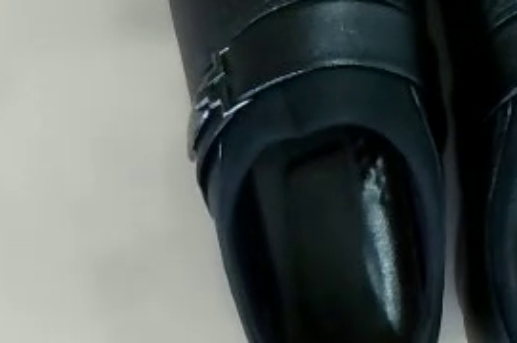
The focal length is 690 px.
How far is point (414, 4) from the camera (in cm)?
19.0
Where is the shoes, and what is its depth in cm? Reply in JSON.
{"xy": [308, 58], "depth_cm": 17.9}
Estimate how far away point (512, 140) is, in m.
0.19
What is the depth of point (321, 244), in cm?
19.4
